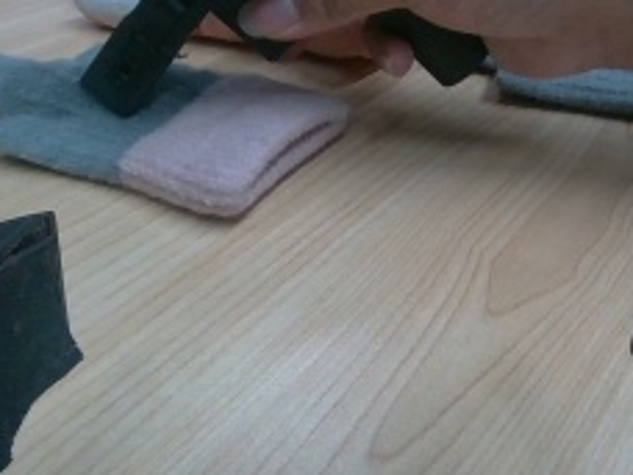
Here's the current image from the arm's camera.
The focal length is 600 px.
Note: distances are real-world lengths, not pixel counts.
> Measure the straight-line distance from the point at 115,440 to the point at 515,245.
0.135 metres
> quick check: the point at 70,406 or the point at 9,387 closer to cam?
the point at 9,387
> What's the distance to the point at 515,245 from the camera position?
0.200 metres
